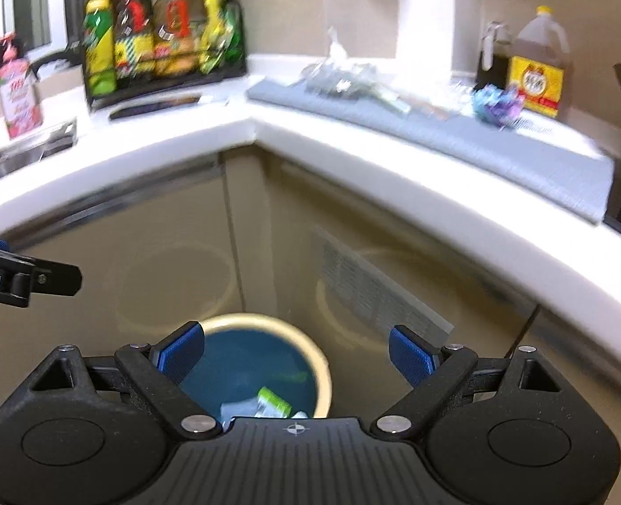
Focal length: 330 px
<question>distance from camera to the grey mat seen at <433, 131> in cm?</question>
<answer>I'd say 30.5 centimetres.</answer>
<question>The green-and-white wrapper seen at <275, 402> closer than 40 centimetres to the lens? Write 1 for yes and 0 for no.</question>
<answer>0</answer>
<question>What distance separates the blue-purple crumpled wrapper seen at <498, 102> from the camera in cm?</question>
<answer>The depth is 38.3 centimetres.</answer>
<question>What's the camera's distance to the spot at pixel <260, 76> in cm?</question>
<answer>Roughly 74.1 centimetres.</answer>
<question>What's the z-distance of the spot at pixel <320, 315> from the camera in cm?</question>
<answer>53.5 centimetres from the camera.</answer>
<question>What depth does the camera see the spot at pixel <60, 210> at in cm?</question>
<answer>Estimated at 31.4 centimetres.</answer>
